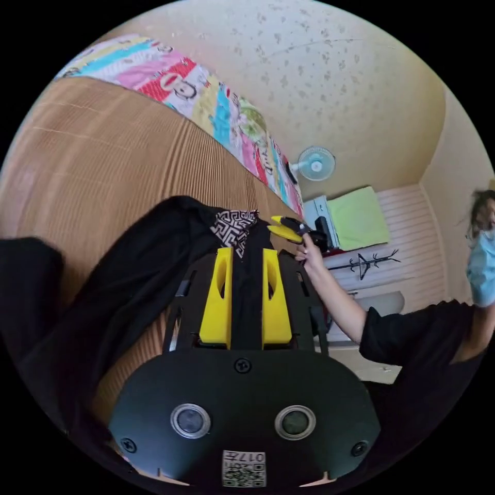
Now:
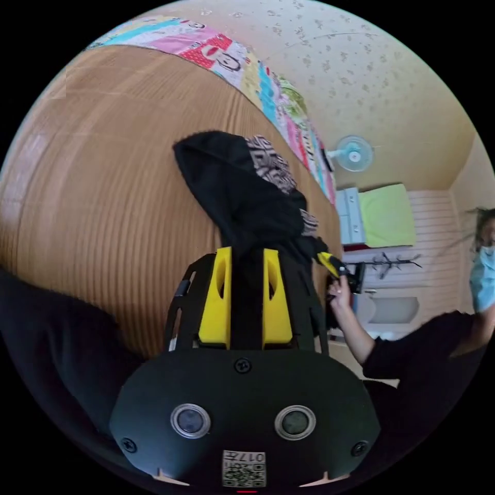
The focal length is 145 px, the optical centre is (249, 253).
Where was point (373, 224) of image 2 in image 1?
[344, 228]
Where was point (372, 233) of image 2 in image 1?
[345, 237]
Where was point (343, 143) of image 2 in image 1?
[305, 155]
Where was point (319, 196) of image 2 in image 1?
[280, 208]
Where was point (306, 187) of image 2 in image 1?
[262, 201]
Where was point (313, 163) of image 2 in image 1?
[272, 177]
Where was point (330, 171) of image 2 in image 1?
[294, 183]
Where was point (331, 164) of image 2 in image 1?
[295, 177]
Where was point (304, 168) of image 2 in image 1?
[261, 183]
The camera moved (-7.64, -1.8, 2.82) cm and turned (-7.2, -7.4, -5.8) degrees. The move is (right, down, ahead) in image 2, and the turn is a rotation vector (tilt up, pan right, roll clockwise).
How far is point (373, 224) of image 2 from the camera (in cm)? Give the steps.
Same point in image 1: (344, 228)
Lens distortion: too large to triangulate
Depth ~ 168.8 cm
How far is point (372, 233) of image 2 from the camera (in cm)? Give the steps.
Same point in image 1: (345, 237)
Lens distortion: too large to triangulate
Depth ~ 169.6 cm
